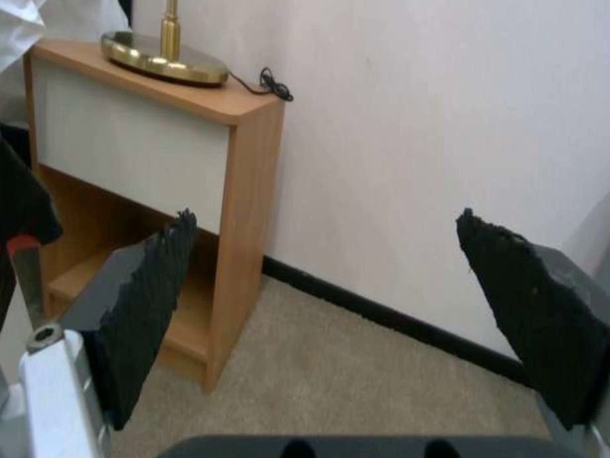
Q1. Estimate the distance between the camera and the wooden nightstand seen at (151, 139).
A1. 21.0 inches

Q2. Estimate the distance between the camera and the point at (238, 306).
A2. 29.0 inches

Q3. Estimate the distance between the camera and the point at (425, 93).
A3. 31.0 inches

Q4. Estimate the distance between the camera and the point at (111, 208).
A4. 31.5 inches

